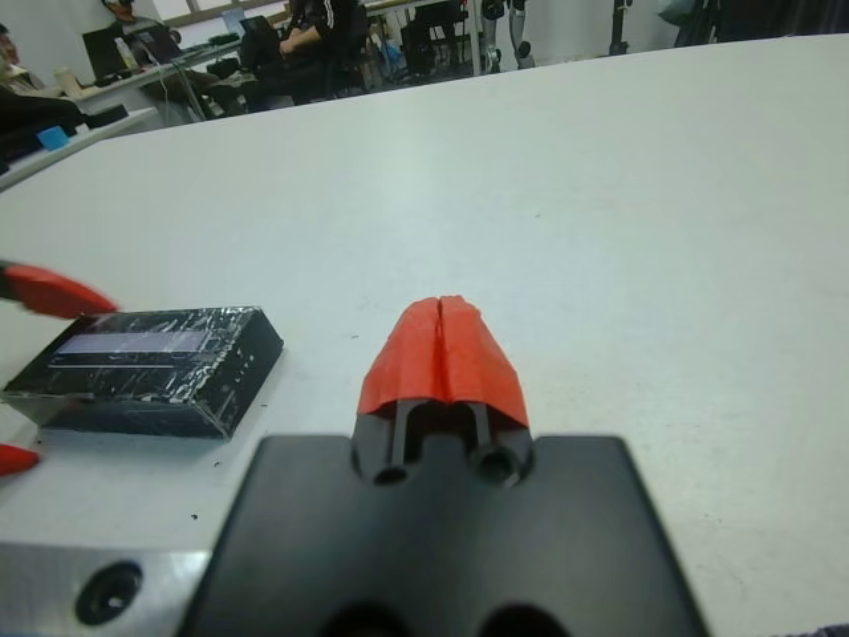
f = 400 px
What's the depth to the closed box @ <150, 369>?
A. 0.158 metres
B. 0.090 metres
A
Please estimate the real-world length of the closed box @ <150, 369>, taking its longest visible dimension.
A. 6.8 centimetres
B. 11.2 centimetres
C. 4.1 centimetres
B
